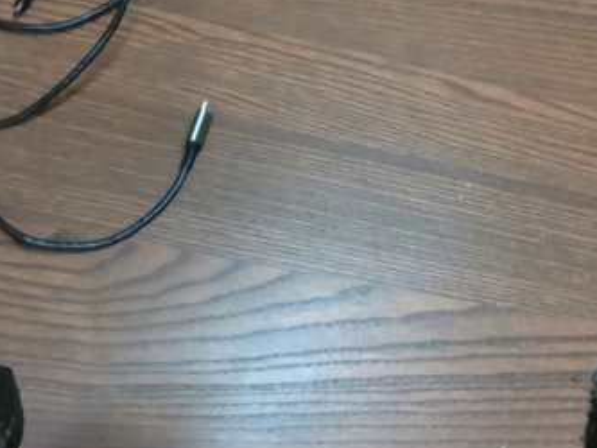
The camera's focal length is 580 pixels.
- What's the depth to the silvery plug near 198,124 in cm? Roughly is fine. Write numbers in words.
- thirty-six centimetres
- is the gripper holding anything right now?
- no, nothing
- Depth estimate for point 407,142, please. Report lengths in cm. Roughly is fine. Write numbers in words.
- thirty-nine centimetres
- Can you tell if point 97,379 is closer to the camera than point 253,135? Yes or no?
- yes
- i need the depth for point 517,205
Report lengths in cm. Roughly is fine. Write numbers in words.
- thirty-nine centimetres
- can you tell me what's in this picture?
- a black cable with a metallic plug lies on a brown wood-grain surface, with dark gripper tips just visible at the bottom corners.
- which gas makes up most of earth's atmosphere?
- nitrogen
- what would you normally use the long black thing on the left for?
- connecting or charging devices
